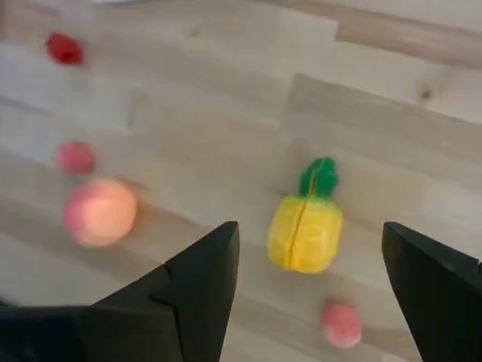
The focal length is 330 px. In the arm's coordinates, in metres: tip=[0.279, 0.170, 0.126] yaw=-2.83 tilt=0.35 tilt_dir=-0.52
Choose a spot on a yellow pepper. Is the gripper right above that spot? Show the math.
Yellow pepper: pixel (305, 231)
Where the gripper would land: (346, 186)
Error right in the image: about -0.023 m
Error up in the image: about -0.024 m
Image right, in the arm's axes = (cos(yaw), sin(yaw)) = (cos(-2.83), sin(-2.83)) = (-0.952, -0.307)
Image up, in the arm's axes = (-sin(yaw), cos(yaw)) = (0.307, -0.952)
Move = error right * image right + error up * image up = -0.023 * (-0.952, -0.307) + (-0.024) * (0.307, -0.952) = (0.015, 0.030) m
Target = tip + move = (0.279, 0.170) + (0.015, 0.030) = (0.294, 0.200) m
Length of the move = sqrt(0.015^2 + 0.030^2) = 0.034 m
Lined up (within 0.02 m)? 0.034 >= 0.02, so no
